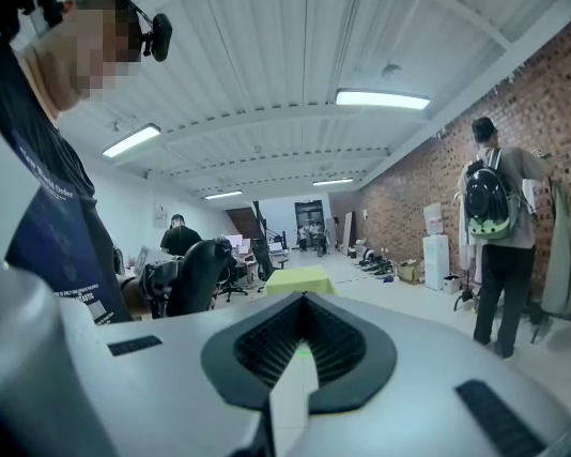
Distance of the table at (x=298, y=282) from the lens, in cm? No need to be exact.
It's roughly 146 cm from the lens.

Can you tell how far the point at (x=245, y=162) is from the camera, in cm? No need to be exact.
345 cm from the camera.

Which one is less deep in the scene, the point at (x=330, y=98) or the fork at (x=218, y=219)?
I can't find the fork in this picture.

